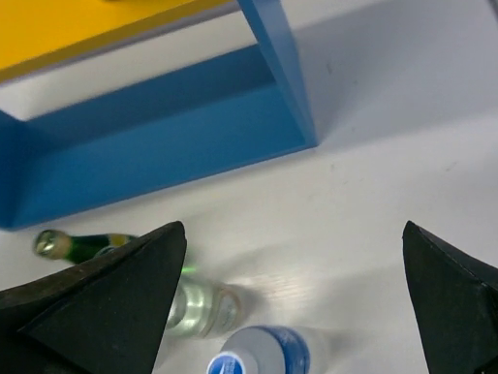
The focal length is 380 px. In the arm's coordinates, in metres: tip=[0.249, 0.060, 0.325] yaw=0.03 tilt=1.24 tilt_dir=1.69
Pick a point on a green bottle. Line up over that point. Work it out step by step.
Green bottle: at (55, 245)
Going straight down, the gripper lands at: (376, 293)
Gap right in the picture ≈ -0.267 m
Gap up in the picture ≈ 0.033 m
Picture right, in the arm's axes = (cos(yaw), sin(yaw)) = (cos(0.03), sin(0.03)) = (1.000, 0.030)
Picture up, in the arm's axes = (-sin(yaw), cos(yaw)) = (-0.030, 1.000)
Move = gap right * picture right + gap up * picture up = -0.267 * (1.000, 0.030) + 0.033 * (-0.030, 1.000) = (-0.268, 0.025) m
Target = tip + move = (0.249, 0.060) + (-0.268, 0.025) = (-0.019, 0.085) m
Length of the move = sqrt((-0.268)^2 + 0.025^2) = 0.269 m
Lined up already (within 0.02 m)? 0.269 >= 0.02, so no
